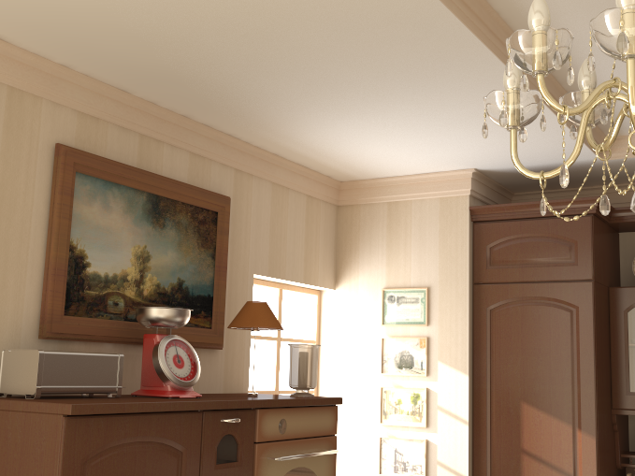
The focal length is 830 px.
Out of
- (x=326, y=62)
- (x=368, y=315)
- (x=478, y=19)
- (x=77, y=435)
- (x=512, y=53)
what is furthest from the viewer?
(x=368, y=315)

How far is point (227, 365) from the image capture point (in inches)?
147

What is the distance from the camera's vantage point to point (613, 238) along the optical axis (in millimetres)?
4318

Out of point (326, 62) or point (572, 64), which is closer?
point (326, 62)

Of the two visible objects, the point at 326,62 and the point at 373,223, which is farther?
the point at 373,223

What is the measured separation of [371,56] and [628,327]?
2.15 meters

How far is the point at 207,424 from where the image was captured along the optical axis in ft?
9.32

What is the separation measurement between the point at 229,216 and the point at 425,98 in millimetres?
1084

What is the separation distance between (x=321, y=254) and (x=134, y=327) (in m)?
1.49

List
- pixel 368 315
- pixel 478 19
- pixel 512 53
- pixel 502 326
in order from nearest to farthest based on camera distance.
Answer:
pixel 512 53 → pixel 478 19 → pixel 502 326 → pixel 368 315

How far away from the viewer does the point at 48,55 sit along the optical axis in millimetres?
2868

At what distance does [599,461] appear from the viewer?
3784 mm

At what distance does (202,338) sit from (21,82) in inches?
50.6

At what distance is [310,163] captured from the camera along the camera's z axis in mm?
4221

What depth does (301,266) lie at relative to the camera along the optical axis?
4302mm

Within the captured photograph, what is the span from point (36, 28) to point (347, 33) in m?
0.98

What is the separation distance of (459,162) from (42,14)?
2.22 meters

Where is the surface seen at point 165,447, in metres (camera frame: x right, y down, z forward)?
(-0.49, 0.67, 2.67)

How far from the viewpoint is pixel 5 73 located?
2.78m

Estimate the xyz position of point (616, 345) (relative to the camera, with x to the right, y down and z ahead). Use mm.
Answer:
(1480, 532, 4070)

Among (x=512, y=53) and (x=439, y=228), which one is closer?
(x=512, y=53)

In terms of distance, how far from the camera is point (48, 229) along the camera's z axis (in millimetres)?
2908

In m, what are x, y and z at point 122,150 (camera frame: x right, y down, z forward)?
(-0.76, -0.34, 3.25)
